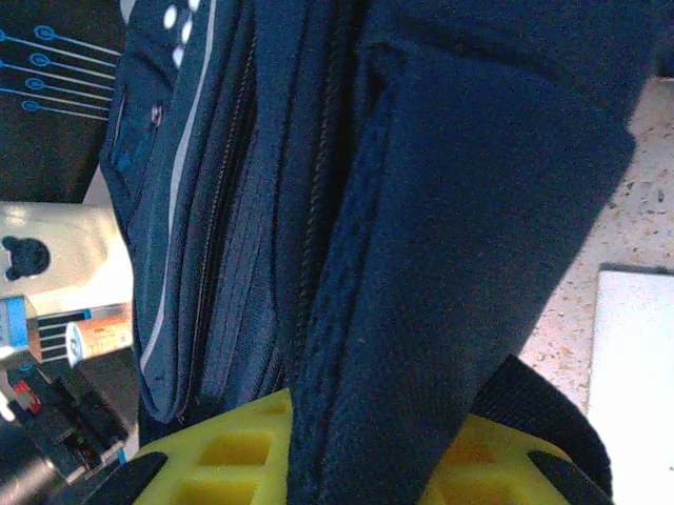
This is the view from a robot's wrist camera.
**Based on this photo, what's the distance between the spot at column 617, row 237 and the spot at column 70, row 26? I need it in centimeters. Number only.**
52.6

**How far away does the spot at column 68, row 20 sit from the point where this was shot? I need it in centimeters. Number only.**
42.1

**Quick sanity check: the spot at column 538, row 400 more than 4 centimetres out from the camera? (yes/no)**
Yes.

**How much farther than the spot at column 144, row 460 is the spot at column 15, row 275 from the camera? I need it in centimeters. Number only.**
34.9

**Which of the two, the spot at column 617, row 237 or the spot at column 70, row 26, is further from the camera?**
spot at column 70, row 26

